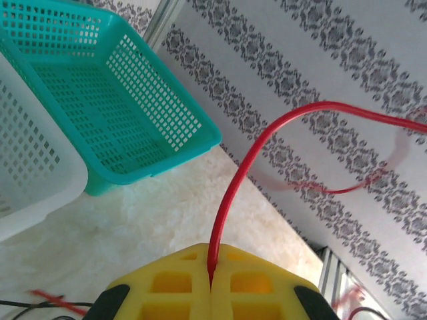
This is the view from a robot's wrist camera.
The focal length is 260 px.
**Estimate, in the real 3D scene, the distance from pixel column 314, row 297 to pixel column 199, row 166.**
roughly 51 centimeters

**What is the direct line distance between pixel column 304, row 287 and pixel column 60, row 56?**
Best guess: 57 centimeters.

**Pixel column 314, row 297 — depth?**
6 centimeters or so.

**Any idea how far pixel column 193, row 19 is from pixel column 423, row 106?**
roughly 54 centimeters

